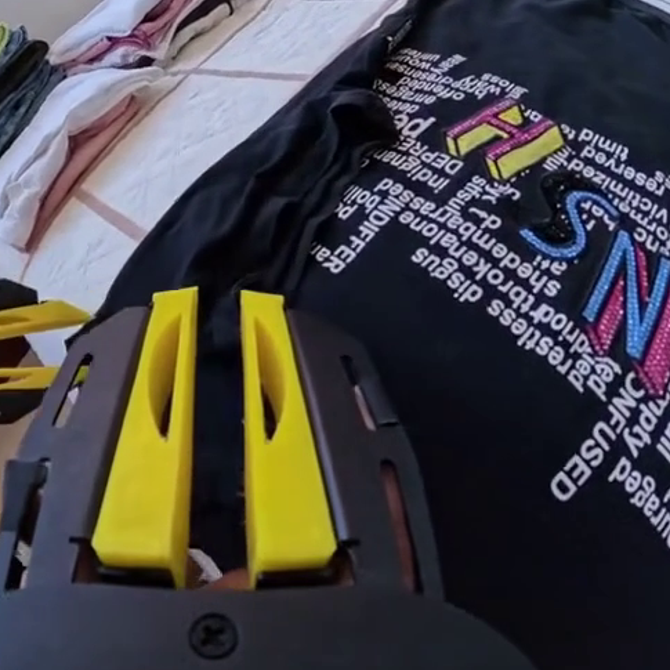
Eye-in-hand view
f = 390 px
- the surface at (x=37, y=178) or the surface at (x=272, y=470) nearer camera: The surface at (x=272, y=470)
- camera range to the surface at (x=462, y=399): 172 mm
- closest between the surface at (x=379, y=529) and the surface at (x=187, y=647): The surface at (x=187, y=647)
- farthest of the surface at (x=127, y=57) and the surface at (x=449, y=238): The surface at (x=127, y=57)
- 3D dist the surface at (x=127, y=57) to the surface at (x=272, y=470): 610 mm
